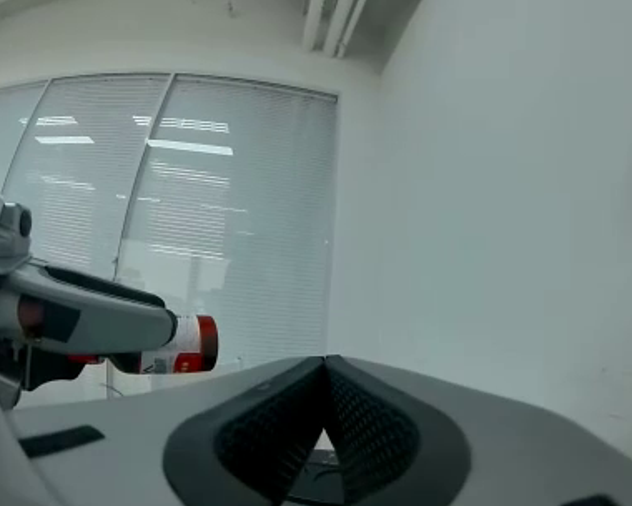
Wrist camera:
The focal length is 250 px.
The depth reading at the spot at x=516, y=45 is 45 cm.
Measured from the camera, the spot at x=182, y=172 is 127 cm away.
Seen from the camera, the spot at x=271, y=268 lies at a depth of 130 cm.
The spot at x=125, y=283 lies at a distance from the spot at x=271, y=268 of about 77 cm.
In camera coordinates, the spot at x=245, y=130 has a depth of 137 cm.
